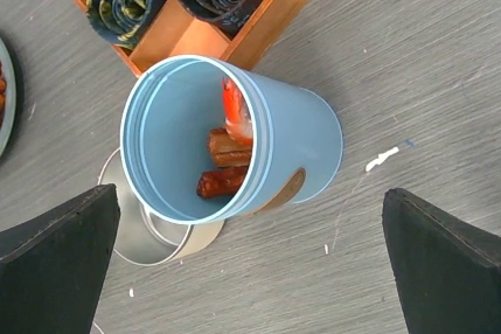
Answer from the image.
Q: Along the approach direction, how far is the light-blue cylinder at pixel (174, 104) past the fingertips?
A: Approximately 0.148 meters.
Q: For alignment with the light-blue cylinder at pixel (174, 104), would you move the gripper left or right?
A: Left.
